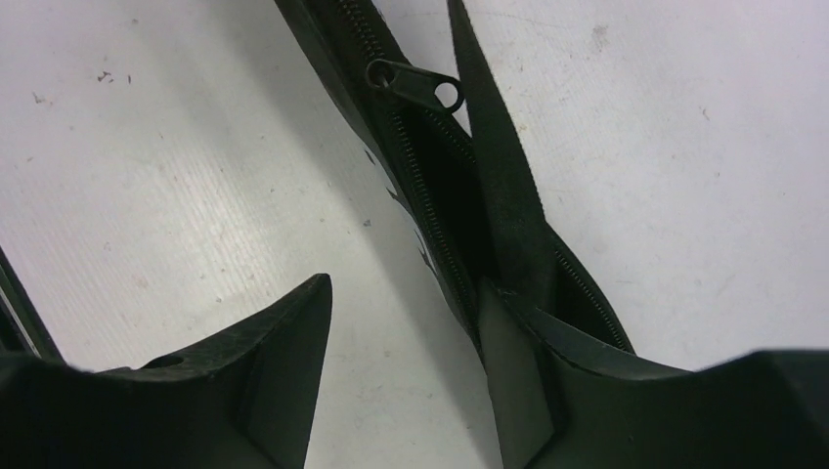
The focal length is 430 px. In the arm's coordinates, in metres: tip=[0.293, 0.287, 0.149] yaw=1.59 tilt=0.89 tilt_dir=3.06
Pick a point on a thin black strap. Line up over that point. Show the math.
Thin black strap: at (525, 253)
Spot straight below the gripper: (379, 262)
Error right in the picture ≈ 0.036 m
Error up in the picture ≈ 0.012 m
Picture right, in the arm's axes = (cos(yaw), sin(yaw)) = (cos(1.59), sin(1.59)) = (-0.019, 1.000)
Picture up, in the arm's axes = (-sin(yaw), cos(yaw)) = (-1.000, -0.019)
Move = error right × picture right + error up × picture up = 0.036 × (-0.019, 1.000) + 0.012 × (-1.000, -0.019) = (-0.013, 0.036) m
Goal = tip + move = (0.293, 0.287) + (-0.013, 0.036) = (0.280, 0.323) m
Length of the move = √((-0.013)² + 0.036²) = 0.038 m
Already lined up (within 0.02 m)? 0.038 ≥ 0.02, so no
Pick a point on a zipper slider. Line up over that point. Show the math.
Zipper slider: at (407, 82)
Spot straight below the gripper: (379, 262)
Error right in the picture ≈ -0.003 m
Error up in the picture ≈ 0.060 m
Picture right, in the arm's axes = (cos(yaw), sin(yaw)) = (cos(1.59), sin(1.59)) = (-0.019, 1.000)
Picture up, in the arm's axes = (-sin(yaw), cos(yaw)) = (-1.000, -0.019)
Move = error right × picture right + error up × picture up = -0.003 × (-0.019, 1.000) + 0.060 × (-1.000, -0.019) = (-0.060, -0.004) m
Goal = tip + move = (0.293, 0.287) + (-0.060, -0.004) = (0.233, 0.283) m
Length of the move = √((-0.060)² + (-0.004)²) = 0.060 m
Already lined up (within 0.02 m)? 0.060 ≥ 0.02, so no
